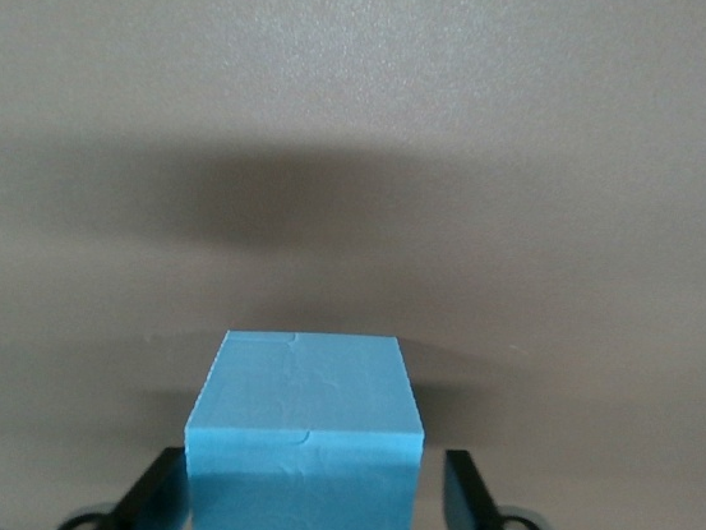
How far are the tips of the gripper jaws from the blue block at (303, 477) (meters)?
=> 0.040 m
